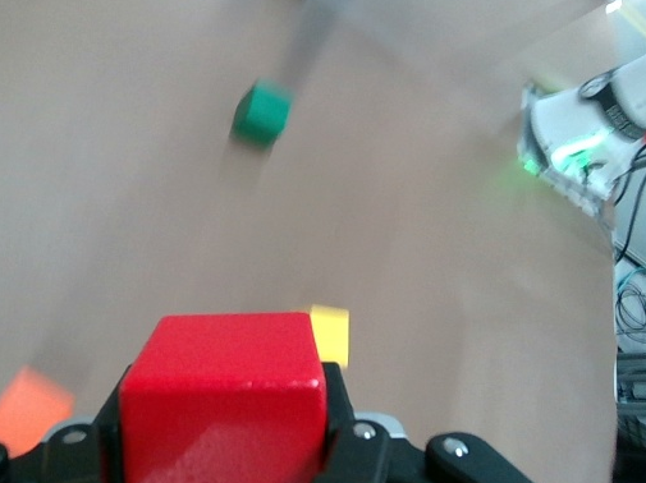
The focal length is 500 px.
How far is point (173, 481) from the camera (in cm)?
12.0
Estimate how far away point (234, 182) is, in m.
0.579
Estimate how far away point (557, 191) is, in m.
0.877
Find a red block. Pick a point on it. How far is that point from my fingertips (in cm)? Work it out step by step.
Where the fingertips would meet: at (233, 388), depth ~ 16.4 cm
Red block: at (223, 394), depth ~ 11.9 cm
Forward = object depth - fingertip depth = 11.9 - 16.4 = -4.5 cm
Right of the fingertips ~ 0.0 cm
Down from the fingertips ~ -1.6 cm
Total distance = sqrt(forward**2 + right**2 + down**2) = sqrt((-4.5)**2 + 0.0**2 + (-1.6)**2) = 4.8 cm
